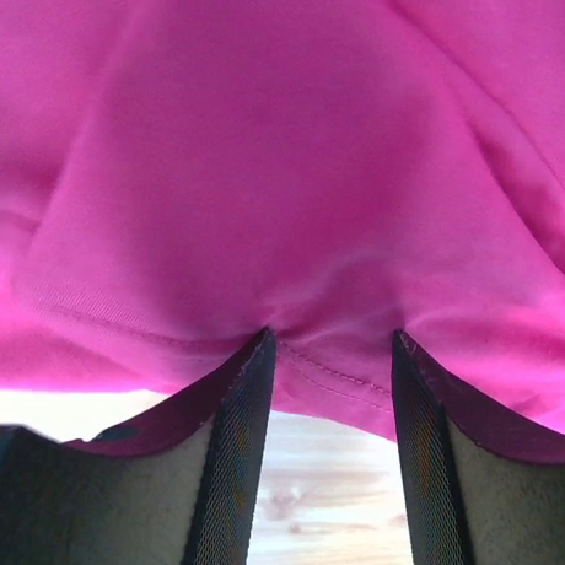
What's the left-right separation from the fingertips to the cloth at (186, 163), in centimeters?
About 3.4 cm left, I think.
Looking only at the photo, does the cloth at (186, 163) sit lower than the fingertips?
No.
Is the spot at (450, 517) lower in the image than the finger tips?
Yes.
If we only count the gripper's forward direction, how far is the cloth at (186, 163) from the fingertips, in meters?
It's 0.011 m.
